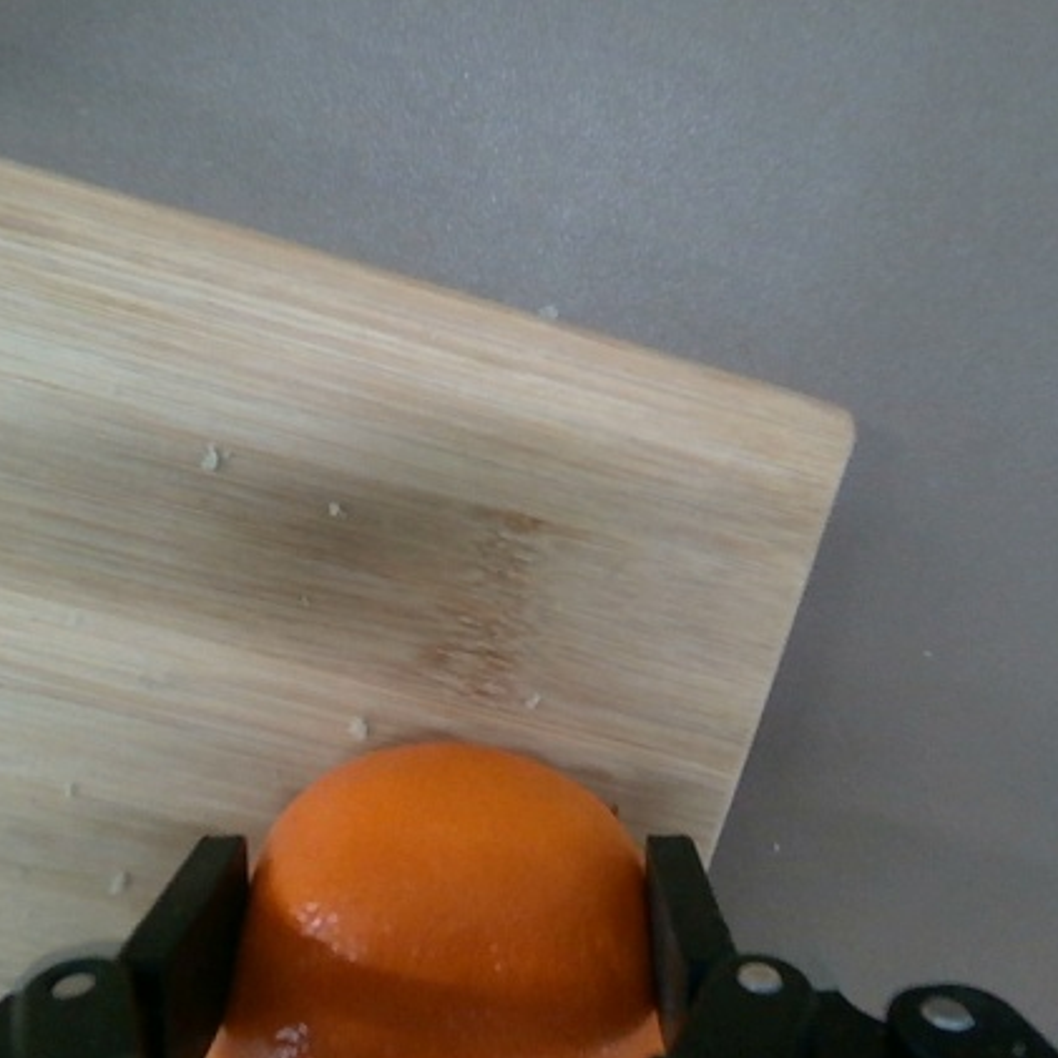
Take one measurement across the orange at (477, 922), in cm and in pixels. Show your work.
Physical size ≈ 5.8 cm
Opposite edges: (247, 922), (644, 922)
Size in the image = 644 - 247 = 397 px
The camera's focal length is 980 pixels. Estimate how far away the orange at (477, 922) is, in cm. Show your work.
Depth = focal length · physical size / size in the image = 980 · 5.8 / 397 = 14.3 cm
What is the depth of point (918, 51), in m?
0.178
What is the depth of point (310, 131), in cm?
17.4
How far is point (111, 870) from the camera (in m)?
0.186
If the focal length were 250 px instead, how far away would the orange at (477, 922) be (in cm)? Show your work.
Depth = focal length · physical size / size in the image = 250 · 5.8 / 397 = 3.7 cm
